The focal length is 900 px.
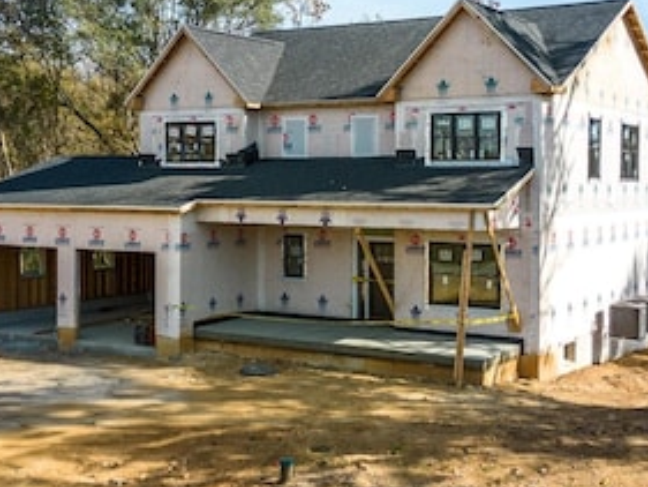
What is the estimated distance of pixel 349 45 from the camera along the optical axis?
24.9 metres

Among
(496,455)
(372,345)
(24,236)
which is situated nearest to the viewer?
(496,455)

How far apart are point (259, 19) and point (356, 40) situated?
1610 centimetres

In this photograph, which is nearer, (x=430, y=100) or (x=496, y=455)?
(x=496, y=455)

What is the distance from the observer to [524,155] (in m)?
19.5

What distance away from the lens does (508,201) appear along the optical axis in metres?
18.1

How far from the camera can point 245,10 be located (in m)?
39.8

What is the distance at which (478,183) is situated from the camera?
61.6 ft

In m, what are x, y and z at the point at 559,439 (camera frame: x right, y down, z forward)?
(3.37, 2.80, 13.06)

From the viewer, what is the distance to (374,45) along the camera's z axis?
2444cm

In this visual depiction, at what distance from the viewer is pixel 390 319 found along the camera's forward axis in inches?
857

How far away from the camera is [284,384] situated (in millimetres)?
17823

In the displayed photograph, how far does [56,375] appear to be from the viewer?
18872mm

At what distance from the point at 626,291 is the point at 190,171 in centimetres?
1195

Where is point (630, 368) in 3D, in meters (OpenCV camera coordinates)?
(7.41, 2.99, 21.94)

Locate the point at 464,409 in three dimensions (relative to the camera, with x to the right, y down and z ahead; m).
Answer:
(2.41, 2.84, 15.60)

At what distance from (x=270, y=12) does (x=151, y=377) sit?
25695 millimetres

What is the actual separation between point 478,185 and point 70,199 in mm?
10157

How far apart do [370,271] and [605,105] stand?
7.03m

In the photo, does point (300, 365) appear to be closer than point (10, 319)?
Yes

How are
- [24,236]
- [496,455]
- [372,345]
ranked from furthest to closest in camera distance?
[24,236] > [372,345] > [496,455]

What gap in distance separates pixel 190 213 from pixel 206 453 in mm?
9256

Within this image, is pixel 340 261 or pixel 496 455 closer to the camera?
pixel 496 455
